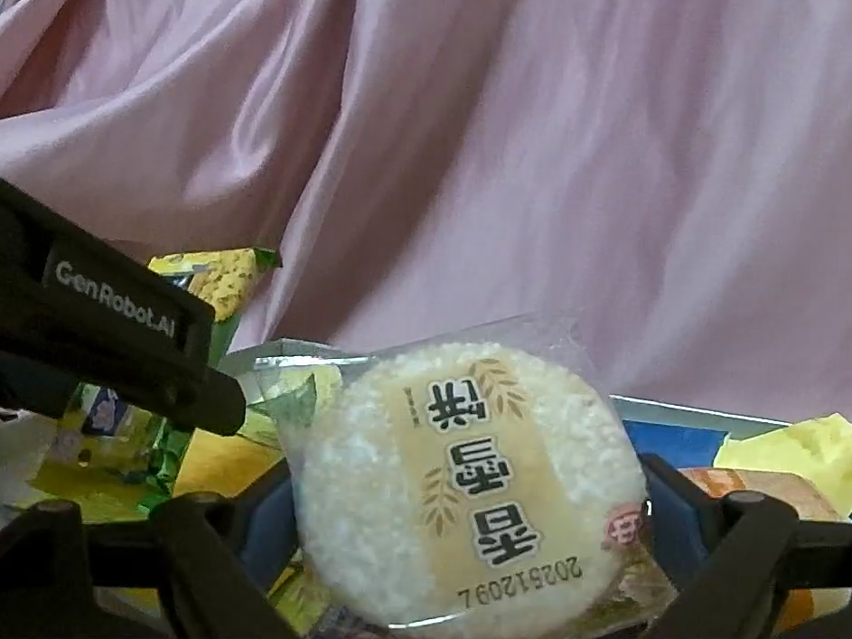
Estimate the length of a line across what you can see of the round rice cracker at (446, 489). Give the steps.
True size ~ 5.5 cm
Opposite edges: (306, 443), (602, 540)
Size in pixels = sqrt((602 - 306)**2 + (540 - 443)**2) = 311 px
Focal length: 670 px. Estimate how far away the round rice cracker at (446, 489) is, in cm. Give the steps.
Depth = focal length * true size / size in pixels = 670 * 5.5 / 311 = 11.8 cm
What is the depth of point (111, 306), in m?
0.113
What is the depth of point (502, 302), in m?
0.460
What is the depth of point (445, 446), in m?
0.117
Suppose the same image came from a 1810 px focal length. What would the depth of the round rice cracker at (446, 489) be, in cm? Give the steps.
Depth = focal length * true size / size in pixels = 1810 * 5.5 / 311 = 32.0 cm
